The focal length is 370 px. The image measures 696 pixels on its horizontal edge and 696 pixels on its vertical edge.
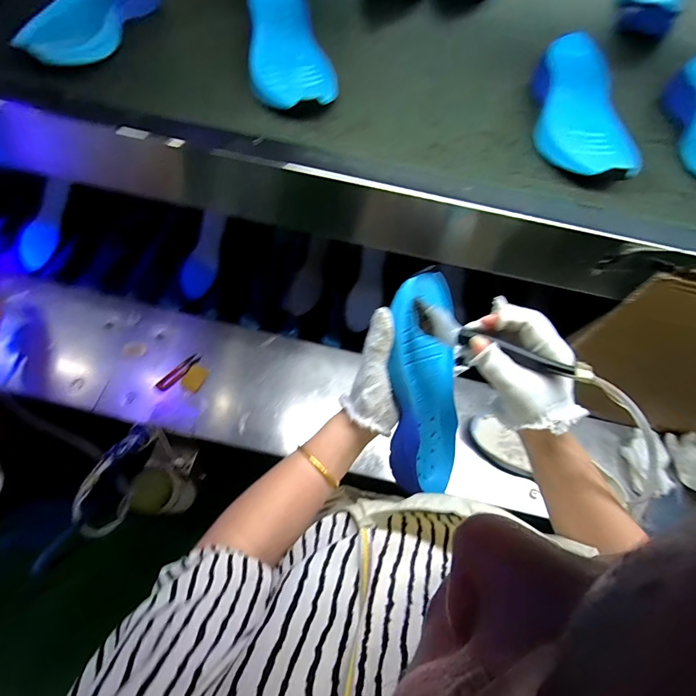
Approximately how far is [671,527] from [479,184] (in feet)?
2.404

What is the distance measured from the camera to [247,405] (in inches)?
28.92

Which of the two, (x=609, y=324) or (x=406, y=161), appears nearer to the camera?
(x=406, y=161)

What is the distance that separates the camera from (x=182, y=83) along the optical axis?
1.592 feet

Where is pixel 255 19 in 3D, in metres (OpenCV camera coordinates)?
(-0.122, -0.432, 0.489)

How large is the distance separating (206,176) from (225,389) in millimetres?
466

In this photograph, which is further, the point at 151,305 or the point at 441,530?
the point at 151,305

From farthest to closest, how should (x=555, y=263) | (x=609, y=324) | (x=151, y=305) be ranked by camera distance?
1. (x=151, y=305)
2. (x=609, y=324)
3. (x=555, y=263)

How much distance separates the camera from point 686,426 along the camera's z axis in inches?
28.82

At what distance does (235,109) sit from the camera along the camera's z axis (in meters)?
0.472

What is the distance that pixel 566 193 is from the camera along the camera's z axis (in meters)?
0.429

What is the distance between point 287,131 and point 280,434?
502 mm

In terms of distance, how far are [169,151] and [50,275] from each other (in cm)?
51.6

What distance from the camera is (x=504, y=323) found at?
0.331 m

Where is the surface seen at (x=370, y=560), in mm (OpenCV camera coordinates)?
(15, 144, 251)

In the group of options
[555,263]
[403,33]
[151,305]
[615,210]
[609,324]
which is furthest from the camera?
[151,305]

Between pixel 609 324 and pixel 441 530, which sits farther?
pixel 609 324

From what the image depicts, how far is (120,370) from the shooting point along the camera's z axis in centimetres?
73.3

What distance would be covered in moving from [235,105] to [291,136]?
0.095m

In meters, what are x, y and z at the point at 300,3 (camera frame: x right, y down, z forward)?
(-0.065, -0.474, 0.510)

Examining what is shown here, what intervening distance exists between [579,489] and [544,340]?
135 millimetres

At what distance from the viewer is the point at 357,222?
802mm

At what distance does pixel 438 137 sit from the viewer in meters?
0.460
